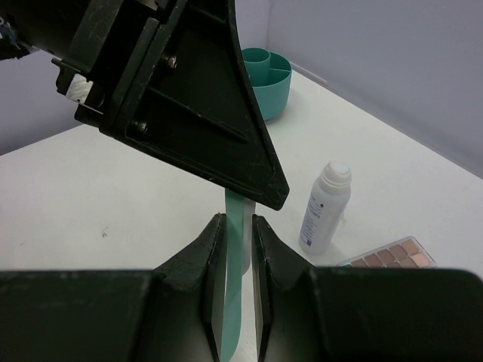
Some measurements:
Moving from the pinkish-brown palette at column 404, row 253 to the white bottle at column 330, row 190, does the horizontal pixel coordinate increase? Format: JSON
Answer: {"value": "no"}
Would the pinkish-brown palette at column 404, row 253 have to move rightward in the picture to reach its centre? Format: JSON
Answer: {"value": "no"}
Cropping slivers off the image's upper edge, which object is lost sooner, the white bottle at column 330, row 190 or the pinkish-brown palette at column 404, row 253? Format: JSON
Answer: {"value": "the white bottle"}
